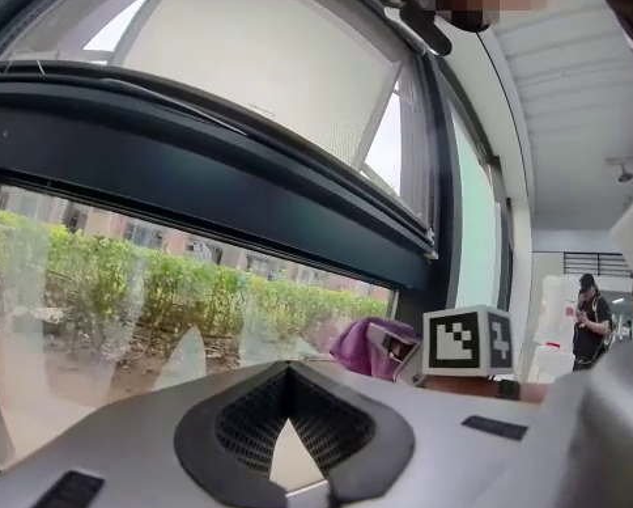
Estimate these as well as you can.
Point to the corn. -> Not in this picture
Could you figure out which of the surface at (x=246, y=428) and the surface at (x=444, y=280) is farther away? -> surface at (x=444, y=280)
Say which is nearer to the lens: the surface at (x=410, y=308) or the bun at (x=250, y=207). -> Not in view
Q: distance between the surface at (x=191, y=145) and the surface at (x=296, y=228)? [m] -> 0.132
